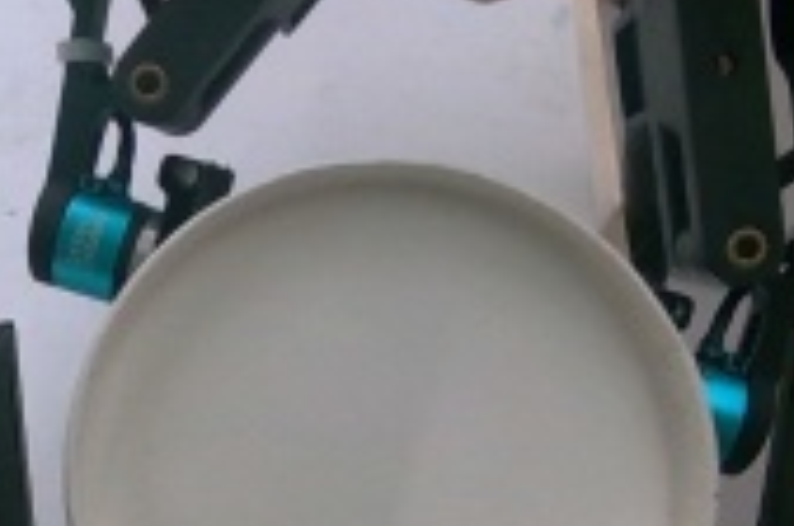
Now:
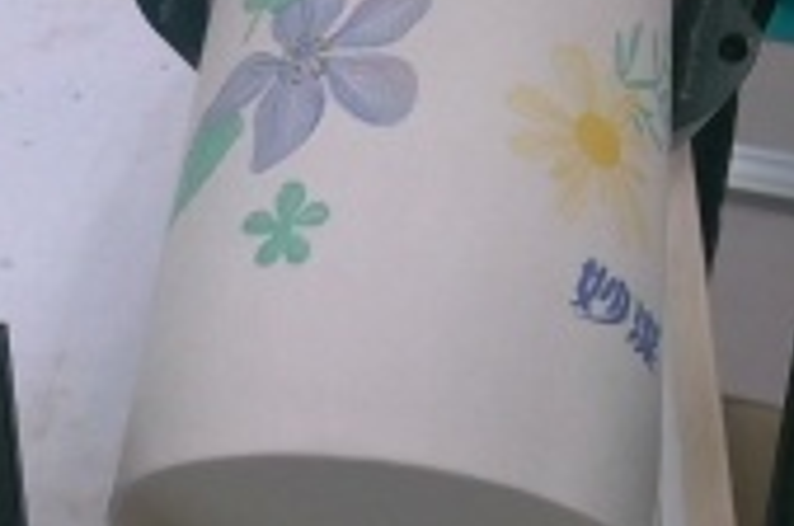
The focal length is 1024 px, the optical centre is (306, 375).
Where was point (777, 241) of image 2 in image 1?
hidden
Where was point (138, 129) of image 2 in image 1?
hidden
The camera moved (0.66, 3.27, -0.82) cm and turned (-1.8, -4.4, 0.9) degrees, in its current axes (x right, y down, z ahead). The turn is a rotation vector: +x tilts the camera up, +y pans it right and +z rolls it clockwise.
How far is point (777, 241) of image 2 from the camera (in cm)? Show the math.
Same point in image 1: hidden, so can't triangulate
Depth by eye ≈ 107.9 cm
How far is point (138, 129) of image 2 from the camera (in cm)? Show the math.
Same point in image 1: hidden, so can't triangulate
Depth by eye ≈ 34.0 cm
